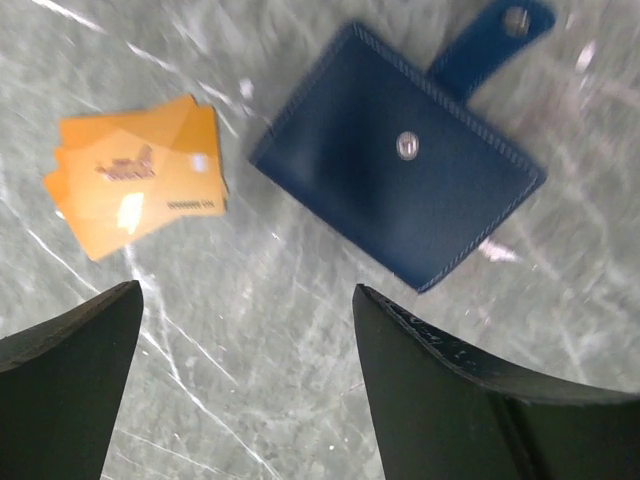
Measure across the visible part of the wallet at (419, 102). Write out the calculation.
Physical size ≈ 10.8 cm
Edges: (334, 38), (535, 189)
Size in pixels = √((535 − 334)² + (189 − 38)²) = 251 px
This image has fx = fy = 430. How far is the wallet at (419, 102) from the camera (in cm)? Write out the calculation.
Distance from the camera = focal length × physical size / size in pixels = 430 × 10.8 / 251 = 18.5 cm
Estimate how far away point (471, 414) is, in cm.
6.5
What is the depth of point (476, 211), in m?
0.189
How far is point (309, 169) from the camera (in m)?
0.199
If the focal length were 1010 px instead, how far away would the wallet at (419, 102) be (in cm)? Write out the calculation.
Distance from the camera = focal length × physical size / size in pixels = 1010 × 10.8 / 251 = 43.5 cm
